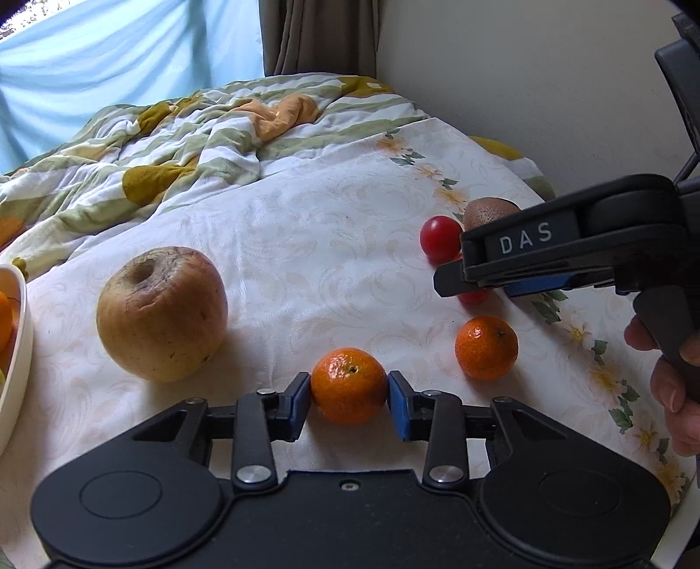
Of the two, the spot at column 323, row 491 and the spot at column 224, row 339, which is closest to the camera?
The spot at column 323, row 491.
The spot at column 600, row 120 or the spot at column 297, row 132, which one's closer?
The spot at column 600, row 120.
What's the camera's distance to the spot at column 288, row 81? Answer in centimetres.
88.4 cm.
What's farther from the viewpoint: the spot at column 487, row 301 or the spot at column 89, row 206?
The spot at column 89, row 206.
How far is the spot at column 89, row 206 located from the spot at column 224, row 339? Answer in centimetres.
56.1 cm.
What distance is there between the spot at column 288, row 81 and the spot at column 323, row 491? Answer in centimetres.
115.6 cm.
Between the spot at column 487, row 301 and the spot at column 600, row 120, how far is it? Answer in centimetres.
62.6 cm.
